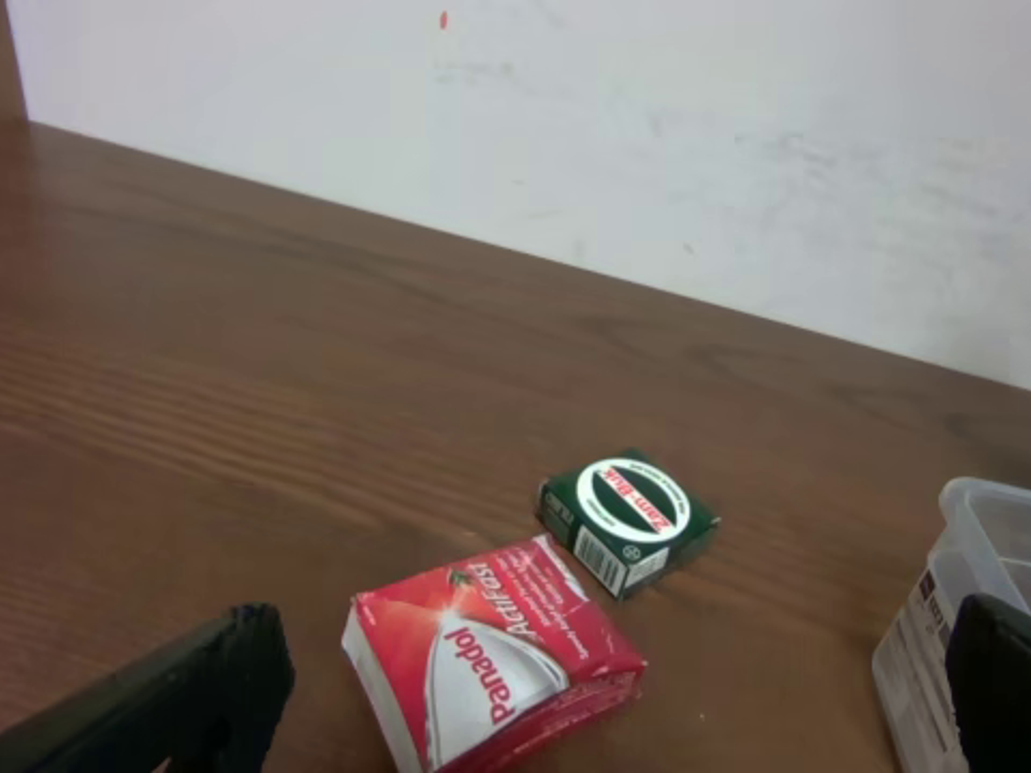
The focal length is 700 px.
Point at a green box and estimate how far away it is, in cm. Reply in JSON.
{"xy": [630, 516], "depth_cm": 32.5}
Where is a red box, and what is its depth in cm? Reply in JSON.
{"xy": [495, 671], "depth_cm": 22.8}
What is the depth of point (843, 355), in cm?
59.9
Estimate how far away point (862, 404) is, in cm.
53.2
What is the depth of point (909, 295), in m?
0.580
